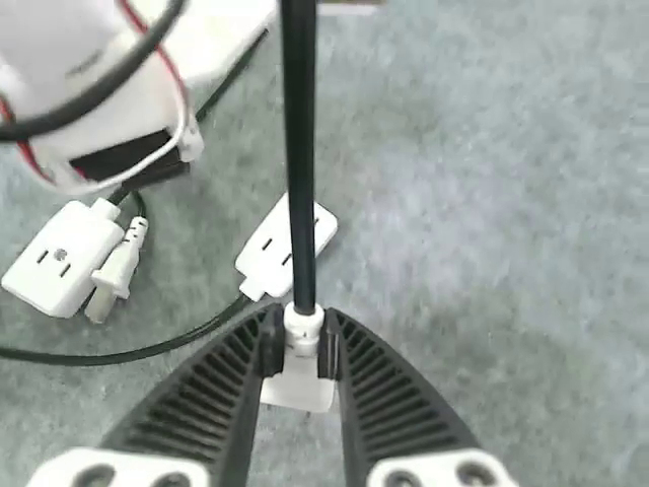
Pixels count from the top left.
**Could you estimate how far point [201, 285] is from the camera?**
9.4 inches

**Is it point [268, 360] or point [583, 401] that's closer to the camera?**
Point [268, 360]

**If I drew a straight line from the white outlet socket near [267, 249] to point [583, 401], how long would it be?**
7.3 inches

